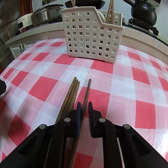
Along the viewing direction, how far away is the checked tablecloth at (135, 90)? roughly 0.148 meters
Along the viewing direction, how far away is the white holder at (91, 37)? roughly 0.167 meters
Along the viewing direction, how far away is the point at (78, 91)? roughly 0.151 meters
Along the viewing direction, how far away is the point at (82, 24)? roughly 0.145 meters
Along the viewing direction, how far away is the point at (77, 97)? roughly 0.142 meters
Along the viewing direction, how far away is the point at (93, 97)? roughly 0.141 meters
